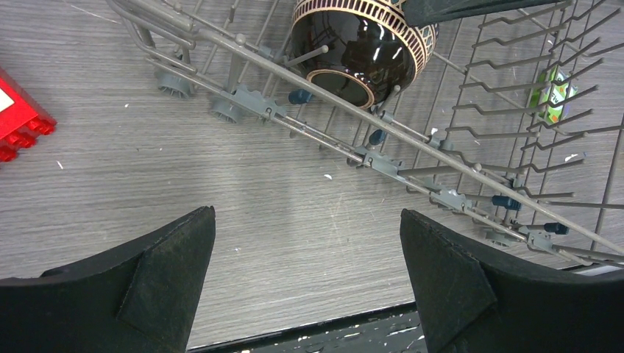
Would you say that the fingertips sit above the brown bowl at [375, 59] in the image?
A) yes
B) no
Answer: B) no
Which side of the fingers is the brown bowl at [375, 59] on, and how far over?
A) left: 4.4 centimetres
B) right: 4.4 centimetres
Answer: B) right: 4.4 centimetres
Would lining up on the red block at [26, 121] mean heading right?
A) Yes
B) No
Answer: B) No
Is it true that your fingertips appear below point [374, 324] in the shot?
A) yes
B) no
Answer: B) no
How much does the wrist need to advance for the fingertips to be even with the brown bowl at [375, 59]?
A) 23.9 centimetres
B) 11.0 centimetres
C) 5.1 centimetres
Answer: B) 11.0 centimetres
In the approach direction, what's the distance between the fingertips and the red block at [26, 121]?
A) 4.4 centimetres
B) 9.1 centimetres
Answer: B) 9.1 centimetres
